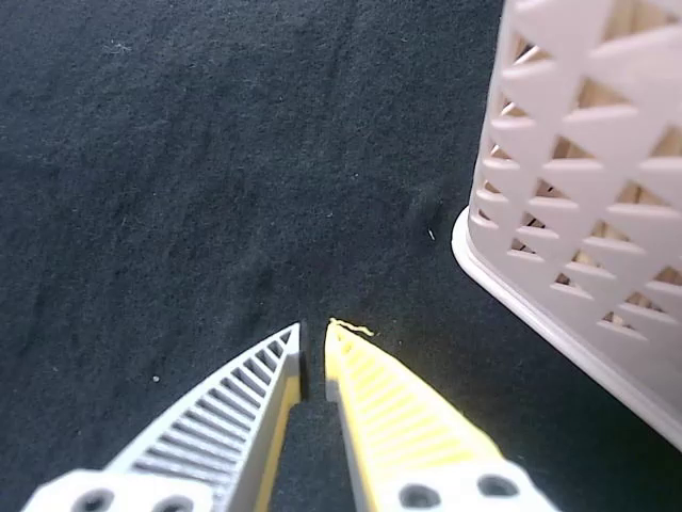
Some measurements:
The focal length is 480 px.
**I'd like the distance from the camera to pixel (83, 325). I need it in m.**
About 0.190 m from the camera.

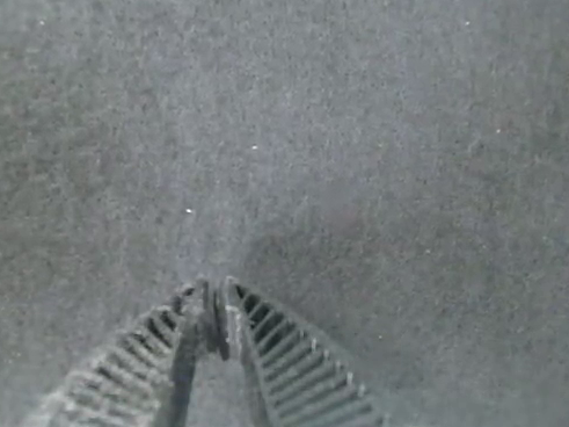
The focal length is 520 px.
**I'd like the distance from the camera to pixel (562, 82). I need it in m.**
About 0.148 m from the camera.

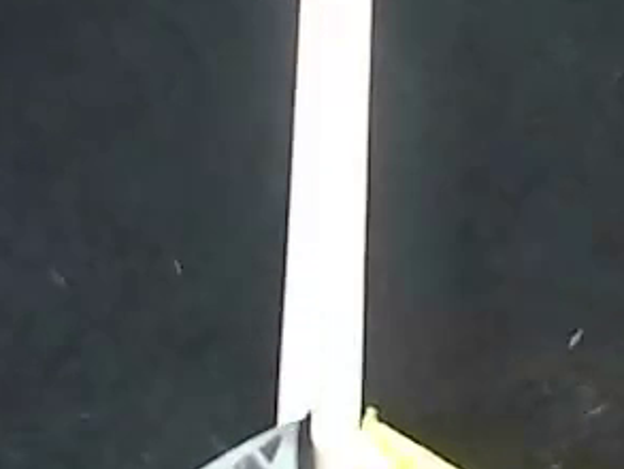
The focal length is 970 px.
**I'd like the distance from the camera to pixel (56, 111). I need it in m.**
About 0.150 m from the camera.

